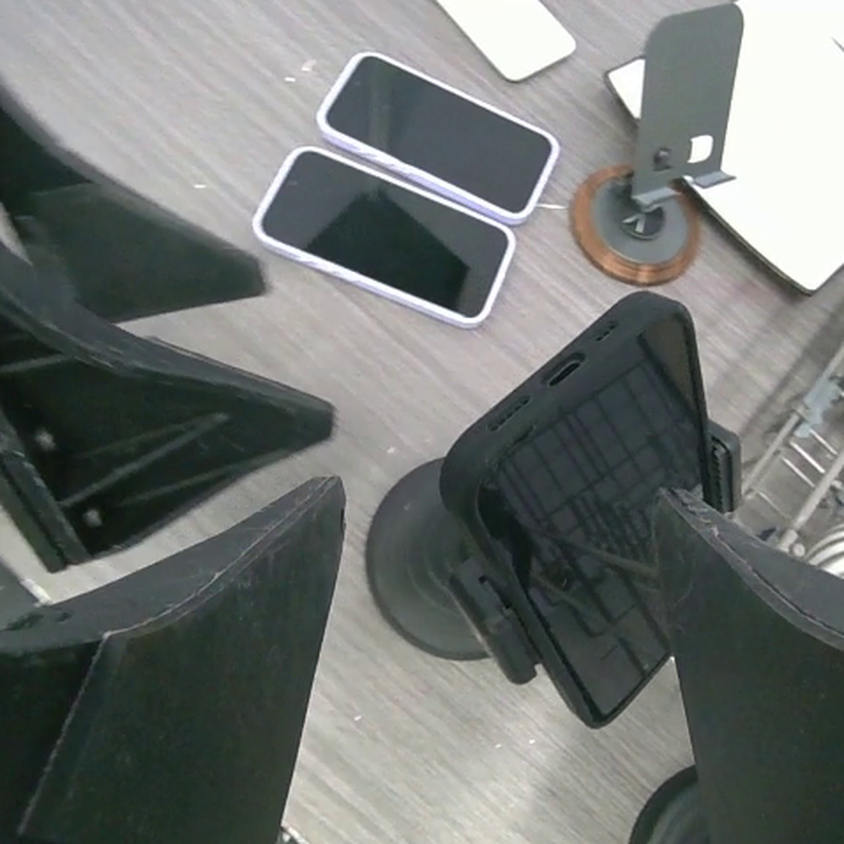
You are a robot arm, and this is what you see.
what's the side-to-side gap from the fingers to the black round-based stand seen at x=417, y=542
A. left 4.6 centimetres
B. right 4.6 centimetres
A
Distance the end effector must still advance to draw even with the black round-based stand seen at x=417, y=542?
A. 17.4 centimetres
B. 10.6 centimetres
B
